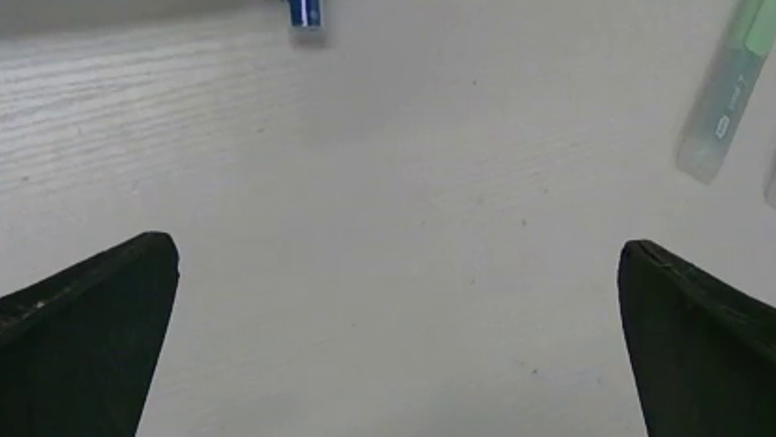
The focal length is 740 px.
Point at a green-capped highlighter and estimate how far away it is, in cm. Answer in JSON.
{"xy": [730, 79], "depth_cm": 40.1}
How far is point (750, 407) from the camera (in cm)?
8.9
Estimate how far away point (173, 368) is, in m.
0.323
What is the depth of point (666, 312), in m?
0.120
